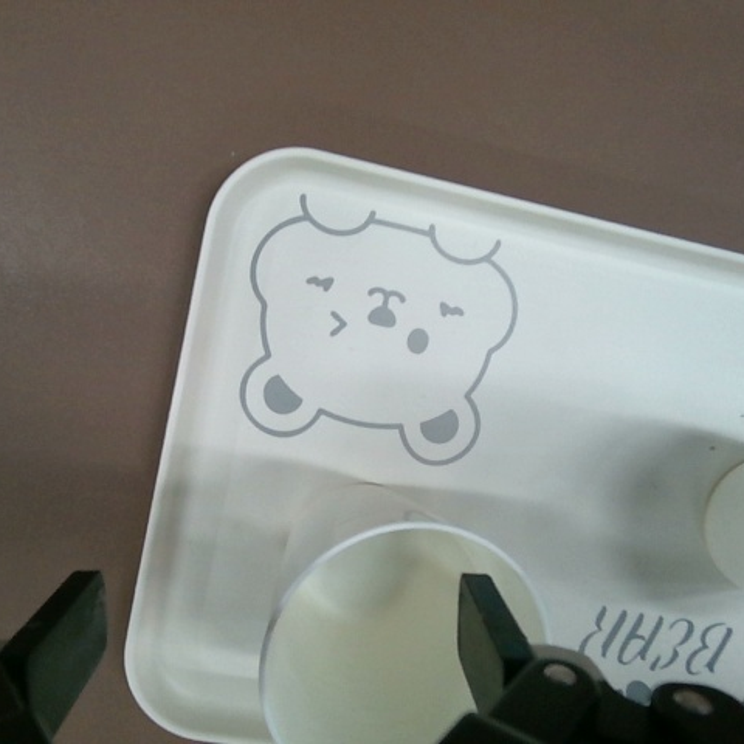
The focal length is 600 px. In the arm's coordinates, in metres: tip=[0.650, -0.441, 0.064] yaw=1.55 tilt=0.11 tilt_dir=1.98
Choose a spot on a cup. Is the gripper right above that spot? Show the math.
Cup: at (361, 667)
Where the gripper would land: (281, 605)
Error right in the picture ≈ 0.028 m
Error up in the picture ≈ -0.038 m
Picture right, in the arm's axes = (cos(yaw), sin(yaw)) = (cos(1.55), sin(1.55)) = (0.021, 1.000)
Picture up, in the arm's axes = (-sin(yaw), cos(yaw)) = (-1.000, 0.021)
Move = error right × picture right + error up × picture up = 0.028 × (0.021, 1.000) + (-0.038) × (-1.000, 0.021) = (0.039, 0.027) m
Target = tip + move = (0.650, -0.441) + (0.039, 0.027) = (0.689, -0.414) m
Length of the move = √(0.039² + 0.027²) = 0.047 m
Lined up (within 0.02 m)? 0.047 ≥ 0.02, so no
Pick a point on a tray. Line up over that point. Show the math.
Tray: at (554, 375)
Where the gripper would land: (281, 605)
Error right in the picture ≈ 0.110 m
Error up in the picture ≈ 0.058 m
Picture right, in the arm's axes = (cos(yaw), sin(yaw)) = (cos(1.55), sin(1.55)) = (0.021, 1.000)
Picture up, in the arm's axes = (-sin(yaw), cos(yaw)) = (-1.000, 0.021)
Move = error right × picture right + error up × picture up = 0.110 × (0.021, 1.000) + 0.058 × (-1.000, 0.021) = (-0.056, 0.111) m
Target = tip + move = (0.650, -0.441) + (-0.056, 0.111) = (0.594, -0.330) m
Length of the move = √((-0.056)² + 0.111²) = 0.124 m
Already lined up (within 0.02 m)? 0.124 ≥ 0.02, so no
